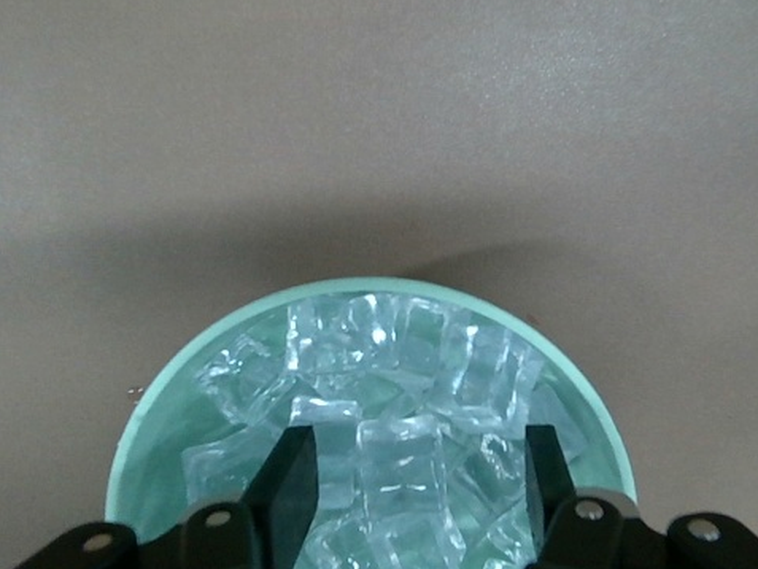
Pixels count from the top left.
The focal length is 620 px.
Input: If a hand at the photo's centre retreats from the ice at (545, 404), does it go right or left?
Output: left
Input: Going by the picture, should the ice be shifted left or right to make it more off-centre?
Output: right
